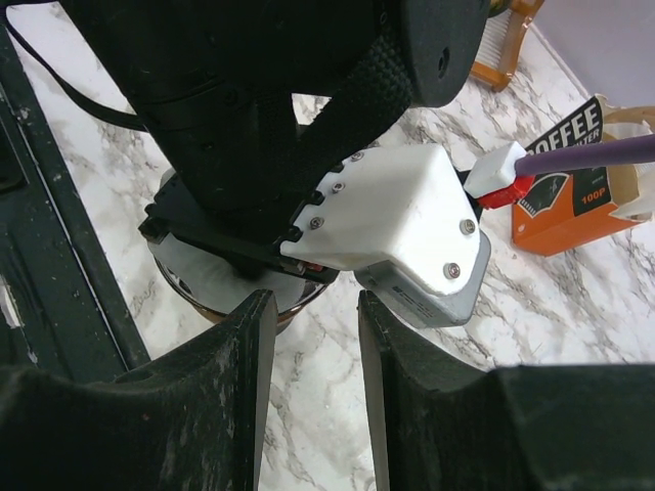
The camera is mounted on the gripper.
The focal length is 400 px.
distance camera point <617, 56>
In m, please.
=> The depth of point <617, 56> is 0.579 m.
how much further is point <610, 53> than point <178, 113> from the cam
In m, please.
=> Taking point <178, 113> as the reference, point <610, 53> is farther away by 0.455 m.
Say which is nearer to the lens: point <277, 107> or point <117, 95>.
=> Of point <277, 107> and point <117, 95>, nearest the camera position is point <277, 107>.
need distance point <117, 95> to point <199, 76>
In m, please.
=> The distance of point <117, 95> from point <199, 76> is about 0.407 m.
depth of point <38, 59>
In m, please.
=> The camera is separated from point <38, 59> by 0.437 m.
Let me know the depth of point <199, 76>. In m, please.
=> Relative to the camera, point <199, 76> sits at a depth of 0.123 m.
